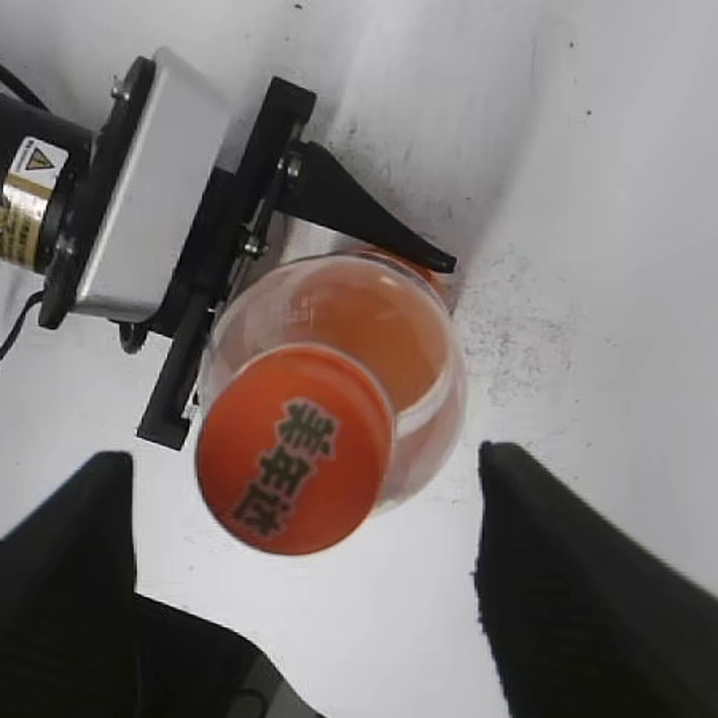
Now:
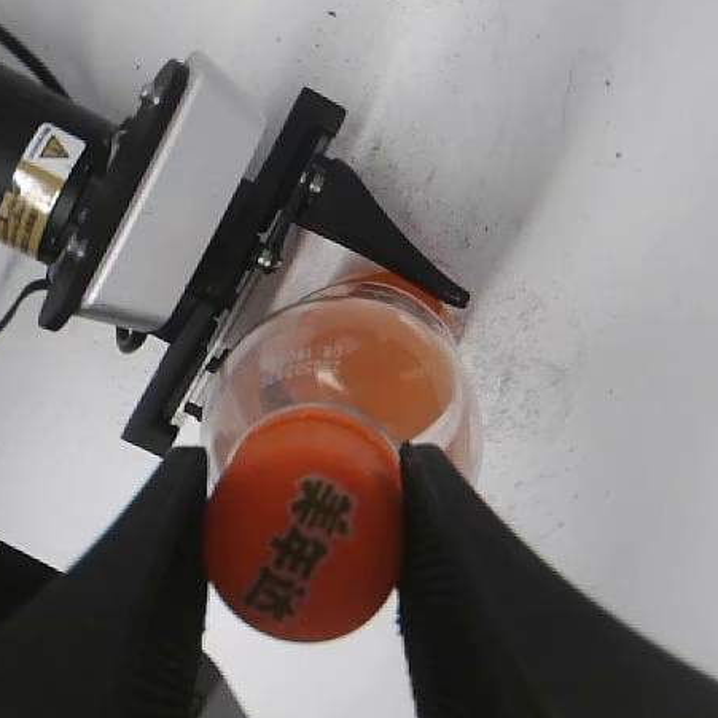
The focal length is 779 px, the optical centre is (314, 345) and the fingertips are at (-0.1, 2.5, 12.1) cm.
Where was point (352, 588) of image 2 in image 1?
[336, 504]
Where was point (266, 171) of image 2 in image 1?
[245, 162]
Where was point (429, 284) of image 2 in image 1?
[415, 253]
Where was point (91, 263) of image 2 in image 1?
[81, 257]
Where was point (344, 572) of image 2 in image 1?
[328, 489]
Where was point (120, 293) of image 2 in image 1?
[111, 283]
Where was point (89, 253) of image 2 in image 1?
[78, 249]
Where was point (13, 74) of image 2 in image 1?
out of view
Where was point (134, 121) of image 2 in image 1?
[109, 119]
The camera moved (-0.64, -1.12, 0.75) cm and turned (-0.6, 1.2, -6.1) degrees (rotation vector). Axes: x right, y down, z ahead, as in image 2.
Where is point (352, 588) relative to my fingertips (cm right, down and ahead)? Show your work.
Match in image 1: (336, 504)
Lens distortion: small
Corrected for the turn = (336, 504) rotated by (0.6, -1.2, 6.1) degrees = (303, 496)
Parallax in y = 496 - 588 = -92 px
Pixels from centre = 496 - 345 = 151 px
Depth = (focal length · move down - pixels from centre · move ahead) / parallax = (779 · (-1.12) - 151 · 0.75) / (-92) = (-872.48 - 113.25) / (-92) = -985.73 / (-92) = 10.7 cm
Right of the camera = (x - centre x) · depth / focal length = (352 - 314) · 10.7 / 779 = 0.5 cm
Down from the camera = (y - centre y) · depth / focal length = (588 - 345) · 10.7 / 779 = 3.3 cm
From the fingertips = (right, down, depth) - fingertips = (0.5, 3.3, 10.7) - (-0.1, 2.5, 12.1) = (0.6, 0.8, -1.4) cm
Is that point where the fingertips would close? yes
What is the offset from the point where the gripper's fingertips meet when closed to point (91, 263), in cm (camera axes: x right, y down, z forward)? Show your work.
Match in image 1: (81, 257)
Lens distortion: small
Corrected for the turn = (81, 257) rotated by (0.6, -1.2, 6.1) degrees = (74, 223)
Parallax in y = 223 - 263 = -40 px
Pixels from centre = 223 - 345 = -122 px
Depth = (focal length · move down - pixels from centre · move ahead) / parallax = (779 · (-1.12) - (-122) · 0.75) / (-40) = (-872.48 - (-91.5)) / (-40) = -780.98 / (-40) = 19.5 cm
Right of the camera = (x - centre x) · depth / focal length = (91 - 314) · 19.5 / 779 = -5.6 cm
Down from the camera = (y - centre y) · depth / focal length = (263 - 345) · 19.5 / 779 = -2.1 cm
From the fingertips = (right, down, depth) - fingertips = (-5.6, -2.1, 19.5) - (-0.1, 2.5, 12.1) = (-5.5, -4.6, 7.4) cm
Is that point where the fingertips would close? no
